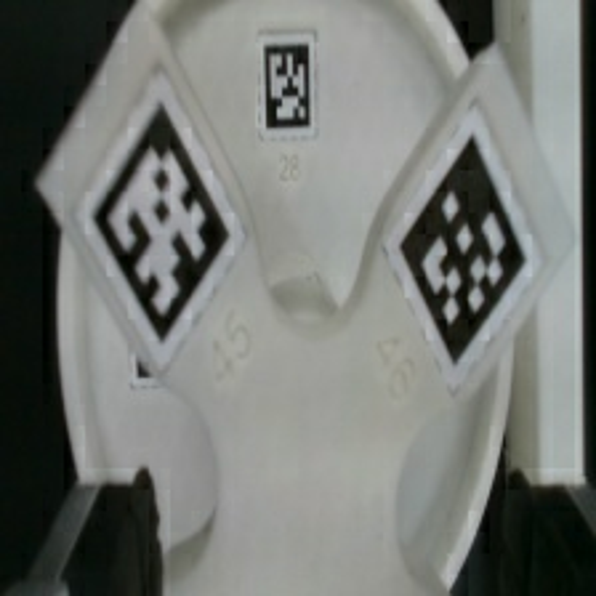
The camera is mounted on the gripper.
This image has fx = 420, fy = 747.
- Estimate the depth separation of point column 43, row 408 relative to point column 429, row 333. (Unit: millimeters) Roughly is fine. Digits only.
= 106
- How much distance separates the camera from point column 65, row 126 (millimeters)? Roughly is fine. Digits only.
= 187
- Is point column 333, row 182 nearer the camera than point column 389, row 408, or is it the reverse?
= point column 389, row 408
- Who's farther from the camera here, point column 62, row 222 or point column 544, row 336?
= point column 544, row 336
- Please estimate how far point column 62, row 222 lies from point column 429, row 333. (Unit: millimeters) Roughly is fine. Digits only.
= 77
